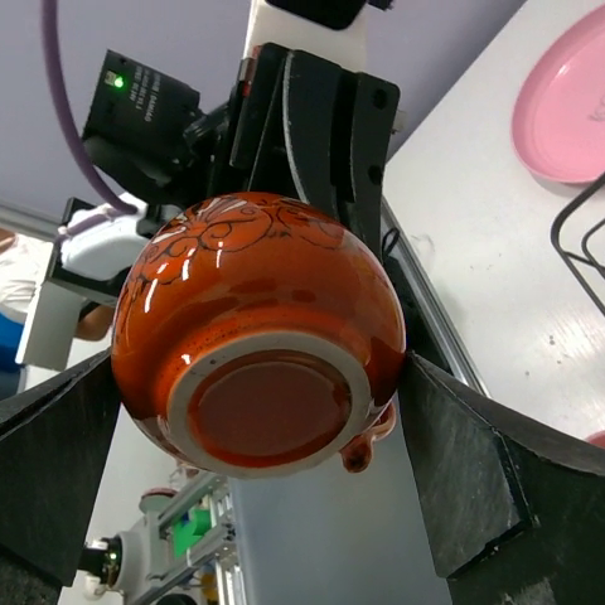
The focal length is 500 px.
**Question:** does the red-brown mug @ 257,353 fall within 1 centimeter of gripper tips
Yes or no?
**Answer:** No.

